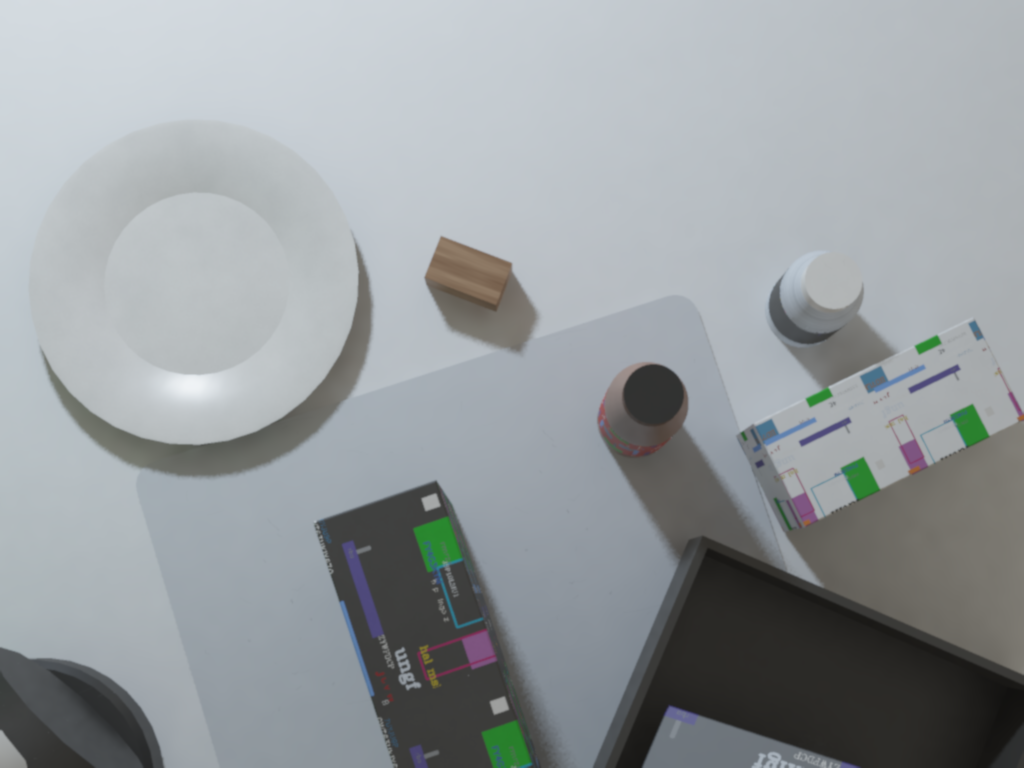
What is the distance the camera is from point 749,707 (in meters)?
1.003

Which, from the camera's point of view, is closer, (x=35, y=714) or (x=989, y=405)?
(x=35, y=714)

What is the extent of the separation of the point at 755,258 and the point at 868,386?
0.124 meters

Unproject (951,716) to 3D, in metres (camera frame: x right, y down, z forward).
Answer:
(0.245, 0.185, 1.003)

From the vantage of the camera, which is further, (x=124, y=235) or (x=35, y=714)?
(x=124, y=235)

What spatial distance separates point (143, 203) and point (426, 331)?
0.179 m

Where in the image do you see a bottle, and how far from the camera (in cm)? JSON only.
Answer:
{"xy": [642, 409], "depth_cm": 88.6}

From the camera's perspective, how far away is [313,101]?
1048mm

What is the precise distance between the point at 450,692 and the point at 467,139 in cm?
37.8

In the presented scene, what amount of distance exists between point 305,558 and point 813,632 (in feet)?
0.947

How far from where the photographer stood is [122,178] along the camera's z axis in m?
1.029

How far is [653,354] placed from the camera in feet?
3.376

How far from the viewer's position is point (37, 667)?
0.947 meters

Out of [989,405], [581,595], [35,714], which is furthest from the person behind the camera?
[581,595]

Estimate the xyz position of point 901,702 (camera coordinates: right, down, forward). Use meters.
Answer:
(0.217, 0.178, 1.004)

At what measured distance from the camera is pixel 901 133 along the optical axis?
104.6 cm

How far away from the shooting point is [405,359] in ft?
3.381

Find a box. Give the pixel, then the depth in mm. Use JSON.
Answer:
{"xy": [880, 426], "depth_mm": 947}

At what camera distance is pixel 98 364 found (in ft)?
3.337
